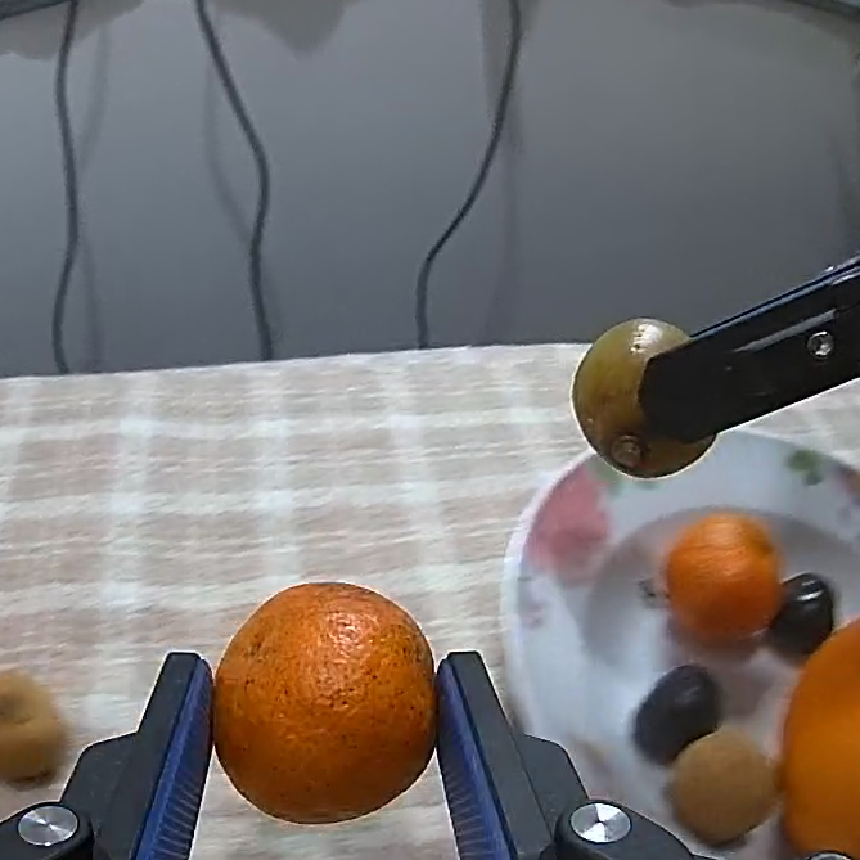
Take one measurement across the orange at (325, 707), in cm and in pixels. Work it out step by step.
True size ≈ 3.8 cm
Endpoints: (325, 582), (325, 824)
Size in pixels = 824 - 582 = 242 px
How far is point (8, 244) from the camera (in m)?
0.451
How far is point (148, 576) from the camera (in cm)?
23.6
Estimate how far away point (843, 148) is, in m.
0.475
